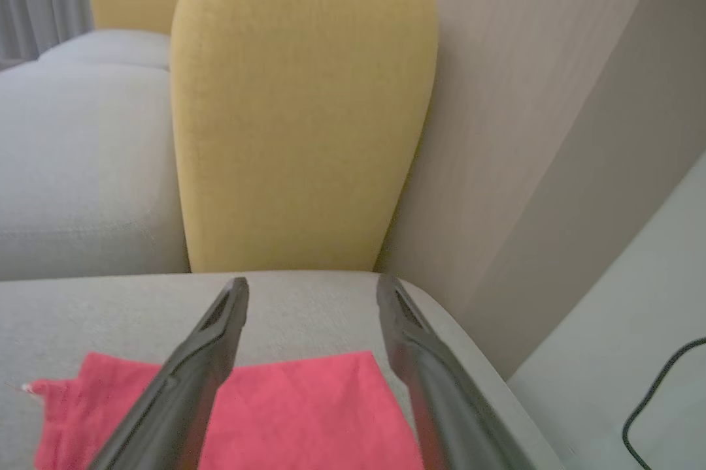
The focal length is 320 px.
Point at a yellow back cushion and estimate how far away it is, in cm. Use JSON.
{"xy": [301, 130], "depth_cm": 35.5}
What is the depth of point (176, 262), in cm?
50.0
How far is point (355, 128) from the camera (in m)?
0.370
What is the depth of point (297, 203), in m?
0.411
